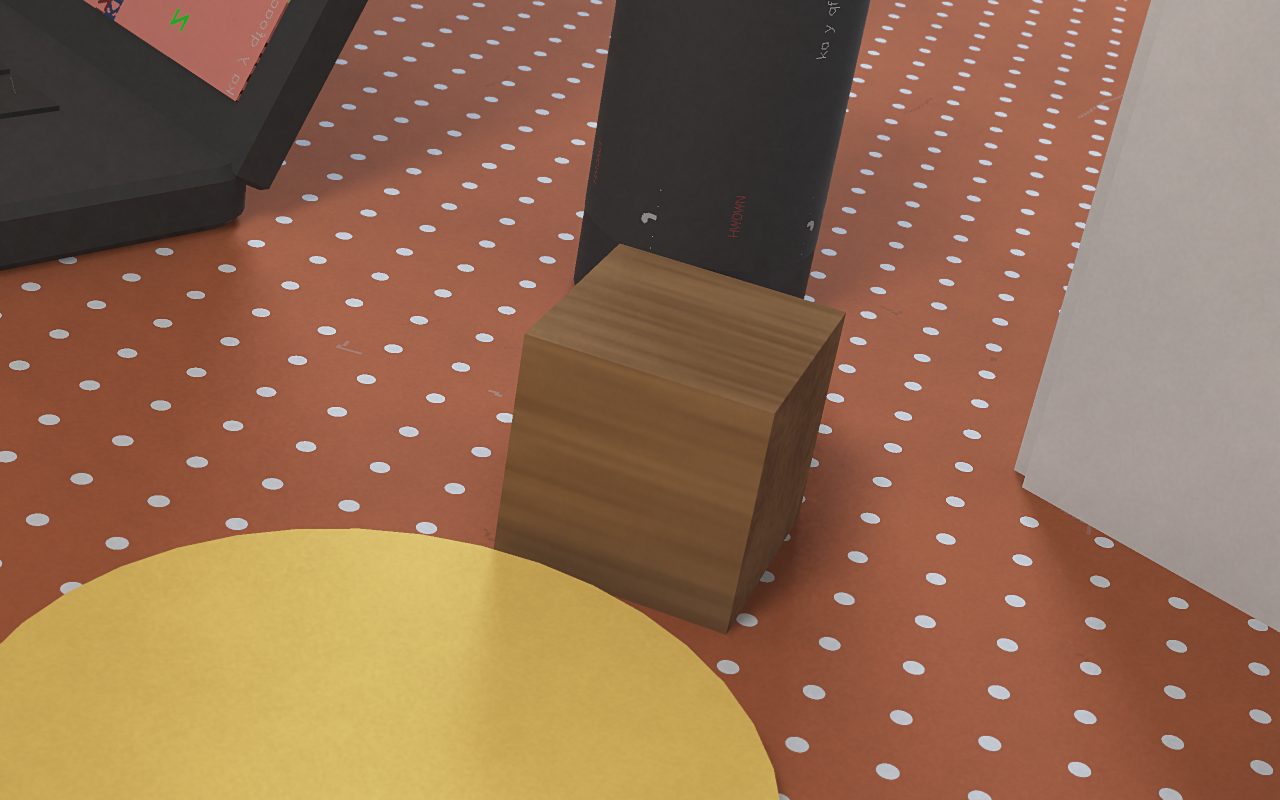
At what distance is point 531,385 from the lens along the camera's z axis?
0.854 ft

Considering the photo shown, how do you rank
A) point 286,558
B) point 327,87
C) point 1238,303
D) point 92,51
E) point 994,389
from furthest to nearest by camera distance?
point 327,87, point 92,51, point 994,389, point 1238,303, point 286,558

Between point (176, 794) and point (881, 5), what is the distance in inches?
14.66

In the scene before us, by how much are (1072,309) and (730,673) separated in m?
0.09

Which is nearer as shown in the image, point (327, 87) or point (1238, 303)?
point (1238, 303)

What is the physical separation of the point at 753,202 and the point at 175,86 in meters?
0.11

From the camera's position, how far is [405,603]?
9.99 inches

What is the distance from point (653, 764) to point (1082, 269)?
0.372 ft

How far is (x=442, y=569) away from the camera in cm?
26.2

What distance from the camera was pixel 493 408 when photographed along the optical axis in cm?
31.0

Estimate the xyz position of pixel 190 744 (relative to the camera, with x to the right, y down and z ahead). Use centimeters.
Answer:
(-5.1, 3.9, 22.4)

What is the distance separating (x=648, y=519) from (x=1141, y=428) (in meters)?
0.08

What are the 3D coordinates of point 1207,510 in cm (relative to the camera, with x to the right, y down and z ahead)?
(8.5, 1.6, 29.2)

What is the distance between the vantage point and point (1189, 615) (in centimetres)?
28.9

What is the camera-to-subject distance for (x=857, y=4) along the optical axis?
0.32 m

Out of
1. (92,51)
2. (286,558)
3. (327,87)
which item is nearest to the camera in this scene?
(286,558)

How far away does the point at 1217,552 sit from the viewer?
0.959 ft

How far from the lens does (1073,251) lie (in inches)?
15.89

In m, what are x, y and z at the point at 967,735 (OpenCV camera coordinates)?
(0.043, 0.044, 0.255)

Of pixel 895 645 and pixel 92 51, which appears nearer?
pixel 895 645

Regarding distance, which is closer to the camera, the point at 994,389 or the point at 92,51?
the point at 994,389

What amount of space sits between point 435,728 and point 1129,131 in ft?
0.44

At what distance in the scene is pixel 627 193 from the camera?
332 mm
